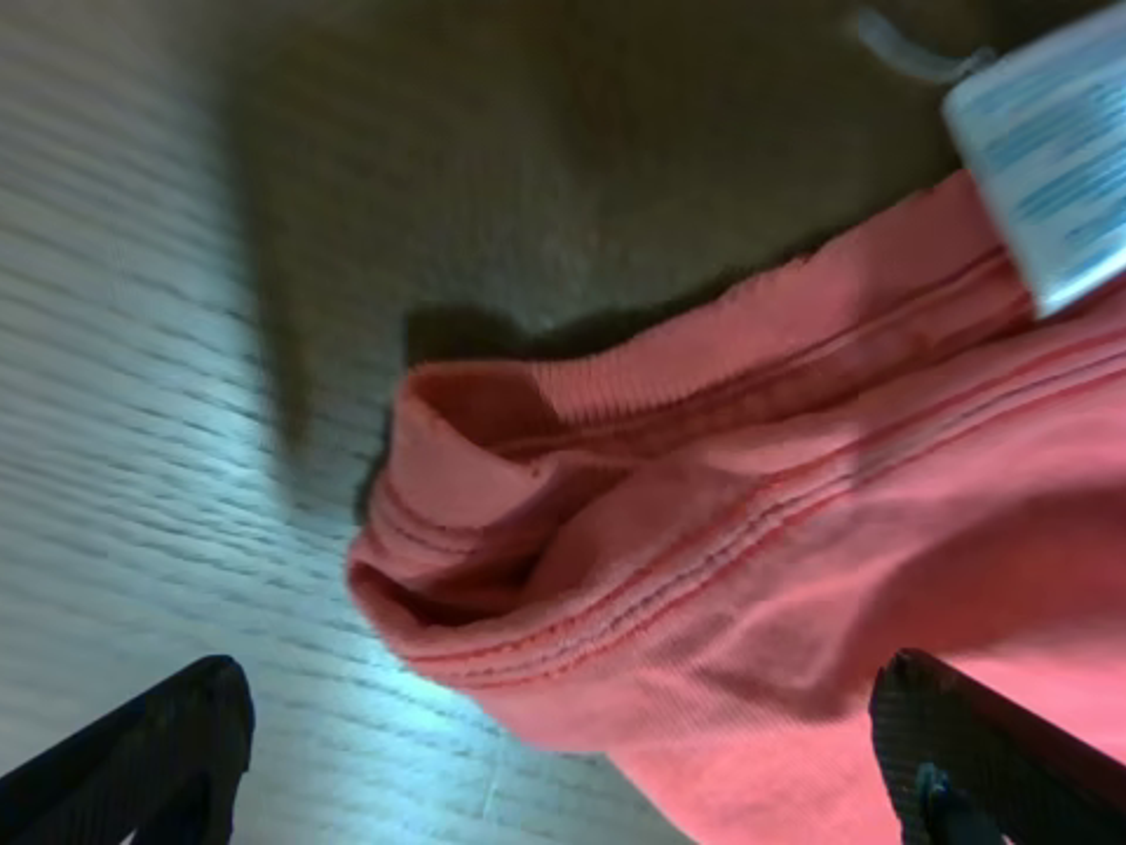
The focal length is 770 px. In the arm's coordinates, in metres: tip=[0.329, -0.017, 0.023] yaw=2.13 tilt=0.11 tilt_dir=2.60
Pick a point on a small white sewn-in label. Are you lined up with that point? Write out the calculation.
Small white sewn-in label: pixel (1108, 127)
Spot straight below the gripper: (540, 573)
Gap right in the image ~ 0.076 m
Gap up in the image ~ 0.066 m
Image right, in the arm's axes = (cos(yaw), sin(yaw)) = (cos(2.13), sin(2.13)) = (-0.531, 0.848)
Image up, in the arm's axes = (-sin(yaw), cos(yaw)) = (-0.848, -0.531)
Move = gap right * image right + gap up * image up = 0.076 * (-0.531, 0.848) + 0.066 * (-0.848, -0.531) = (-0.096, 0.029) m
New position = tip + move = (0.329, -0.017) + (-0.096, 0.029) = (0.233, 0.012) m
Length of the move = sqrt((-0.096)**2 + 0.029**2) = 0.100 m
Lined up (within 0.02 m)? 0.100 >= 0.02, so no
